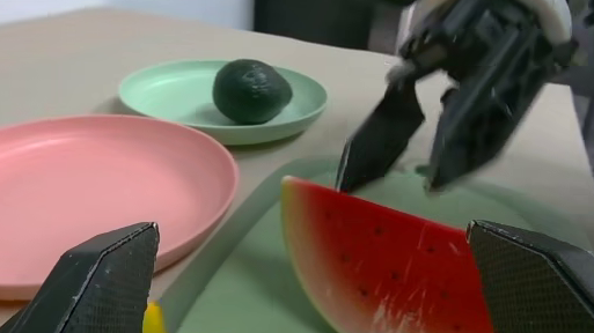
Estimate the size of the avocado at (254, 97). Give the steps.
True size ~ 6.0 cm
Edge pixels: (224, 66), (273, 116)
Size in pixels = sqrt((273 - 224)**2 + (116 - 66)**2) = 70 px
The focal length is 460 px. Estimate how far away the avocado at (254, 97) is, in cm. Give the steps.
Depth = focal length * true size / size in pixels = 460 * 6.0 / 70 = 39.4 cm
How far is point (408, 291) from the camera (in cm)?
17.7
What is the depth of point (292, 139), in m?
0.39
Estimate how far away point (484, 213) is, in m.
0.29
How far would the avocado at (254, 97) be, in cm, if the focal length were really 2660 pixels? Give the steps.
Depth = focal length * true size / size in pixels = 2660 * 6.0 / 70 = 228.0 cm
